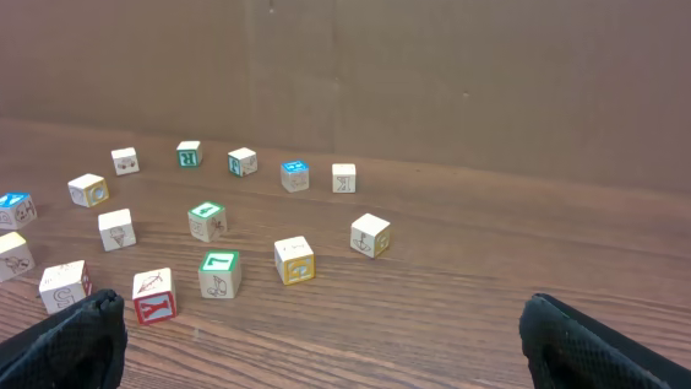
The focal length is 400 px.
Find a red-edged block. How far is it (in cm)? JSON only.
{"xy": [154, 304], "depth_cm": 32.1}
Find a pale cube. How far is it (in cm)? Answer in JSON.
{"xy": [219, 268], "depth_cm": 34.4}
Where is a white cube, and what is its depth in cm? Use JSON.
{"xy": [5, 252], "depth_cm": 36.7}
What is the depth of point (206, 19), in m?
0.62
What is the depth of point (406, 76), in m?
0.57
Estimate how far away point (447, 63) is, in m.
0.55
